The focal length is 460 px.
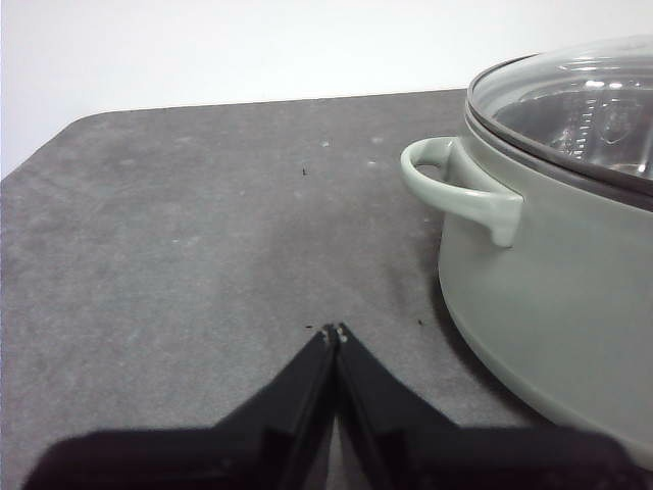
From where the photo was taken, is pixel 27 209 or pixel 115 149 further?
pixel 115 149

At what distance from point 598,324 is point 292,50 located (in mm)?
642

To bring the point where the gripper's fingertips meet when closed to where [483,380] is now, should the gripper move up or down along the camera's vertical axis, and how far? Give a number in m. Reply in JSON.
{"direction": "down", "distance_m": 0.050}

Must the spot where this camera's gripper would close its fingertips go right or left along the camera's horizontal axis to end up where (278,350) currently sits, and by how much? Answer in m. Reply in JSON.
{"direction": "left", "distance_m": 0.035}

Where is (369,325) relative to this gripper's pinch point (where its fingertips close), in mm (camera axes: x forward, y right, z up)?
(174, 24, -26)

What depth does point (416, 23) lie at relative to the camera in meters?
0.703

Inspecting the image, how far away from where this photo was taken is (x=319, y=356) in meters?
0.108

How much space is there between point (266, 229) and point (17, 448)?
0.771 ft

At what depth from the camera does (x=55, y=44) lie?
0.670 metres

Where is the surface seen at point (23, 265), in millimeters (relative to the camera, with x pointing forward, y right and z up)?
(378, -252, -16)

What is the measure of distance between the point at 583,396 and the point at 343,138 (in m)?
0.453

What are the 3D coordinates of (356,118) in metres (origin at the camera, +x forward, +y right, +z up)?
(0.649, 0.031, 0.178)

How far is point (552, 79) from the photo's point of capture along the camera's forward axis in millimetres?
298

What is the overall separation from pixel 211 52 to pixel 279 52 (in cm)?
10.0

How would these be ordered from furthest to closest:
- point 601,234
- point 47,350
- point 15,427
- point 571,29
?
point 571,29 > point 47,350 > point 15,427 > point 601,234

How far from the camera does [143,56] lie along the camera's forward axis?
0.691 metres

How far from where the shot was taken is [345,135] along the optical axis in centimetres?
60.1

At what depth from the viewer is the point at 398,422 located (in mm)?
80

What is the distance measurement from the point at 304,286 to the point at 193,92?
508 mm

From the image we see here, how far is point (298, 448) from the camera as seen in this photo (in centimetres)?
7.8

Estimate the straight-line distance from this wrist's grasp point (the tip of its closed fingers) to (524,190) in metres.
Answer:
0.107

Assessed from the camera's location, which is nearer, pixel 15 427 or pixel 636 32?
pixel 15 427

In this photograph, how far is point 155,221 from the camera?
43.1cm

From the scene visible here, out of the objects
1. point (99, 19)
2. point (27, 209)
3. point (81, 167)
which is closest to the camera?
point (27, 209)

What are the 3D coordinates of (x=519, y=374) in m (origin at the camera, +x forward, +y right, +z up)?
(0.218, 0.087, -0.060)

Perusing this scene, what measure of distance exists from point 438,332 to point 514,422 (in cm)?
7.2
